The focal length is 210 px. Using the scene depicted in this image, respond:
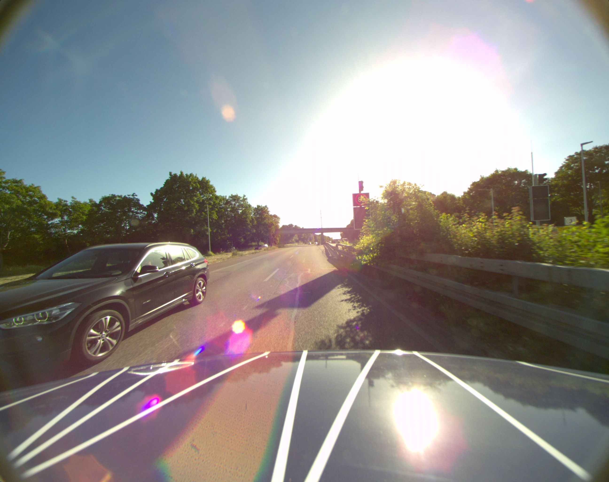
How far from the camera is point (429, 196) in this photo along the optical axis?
694 centimetres

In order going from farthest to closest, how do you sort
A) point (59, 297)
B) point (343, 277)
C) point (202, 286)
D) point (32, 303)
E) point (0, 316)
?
point (343, 277) → point (202, 286) → point (59, 297) → point (32, 303) → point (0, 316)

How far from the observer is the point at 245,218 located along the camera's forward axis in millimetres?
52257

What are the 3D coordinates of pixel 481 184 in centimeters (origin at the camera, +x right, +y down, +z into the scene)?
(4446, -1476, 5412)

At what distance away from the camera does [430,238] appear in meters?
5.01

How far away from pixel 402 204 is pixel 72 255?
53.5 meters

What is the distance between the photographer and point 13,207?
1069 inches

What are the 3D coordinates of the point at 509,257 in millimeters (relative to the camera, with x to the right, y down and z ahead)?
(3021, 209, 3162)

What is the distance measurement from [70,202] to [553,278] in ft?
186

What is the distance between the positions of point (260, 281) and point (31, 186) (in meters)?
43.4

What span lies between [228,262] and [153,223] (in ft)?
91.3

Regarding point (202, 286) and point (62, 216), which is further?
point (62, 216)

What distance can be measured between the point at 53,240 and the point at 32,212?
8785 mm

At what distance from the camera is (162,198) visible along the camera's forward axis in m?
41.8

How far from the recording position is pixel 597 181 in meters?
40.6

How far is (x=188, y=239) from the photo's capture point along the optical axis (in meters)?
44.3

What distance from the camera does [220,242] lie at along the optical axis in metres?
52.5

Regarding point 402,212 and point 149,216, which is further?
point 149,216

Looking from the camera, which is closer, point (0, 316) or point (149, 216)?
point (0, 316)

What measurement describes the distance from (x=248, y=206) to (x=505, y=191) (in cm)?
6110

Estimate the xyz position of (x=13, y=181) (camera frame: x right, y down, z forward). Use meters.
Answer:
(-39.86, -8.36, 29.17)

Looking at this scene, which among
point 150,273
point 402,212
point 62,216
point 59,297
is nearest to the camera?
point 59,297

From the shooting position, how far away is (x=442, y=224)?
5450 mm
